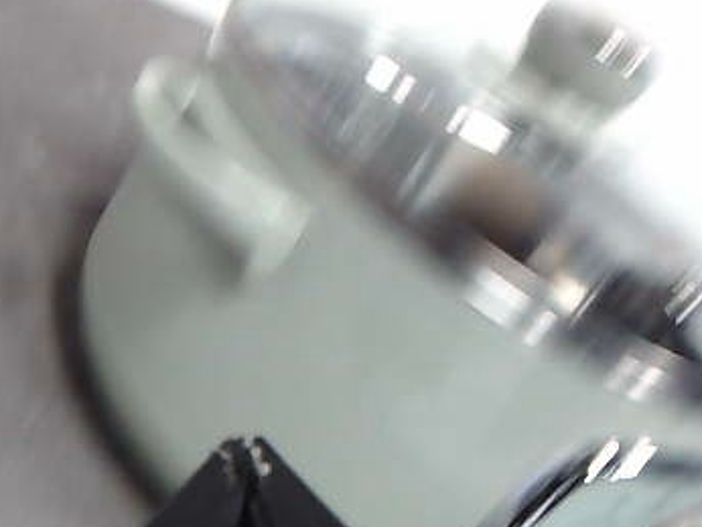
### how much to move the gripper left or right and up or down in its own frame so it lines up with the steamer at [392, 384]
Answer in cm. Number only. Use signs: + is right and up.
(4.1, -4.3)

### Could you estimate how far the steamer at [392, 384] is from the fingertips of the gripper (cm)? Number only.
12.8

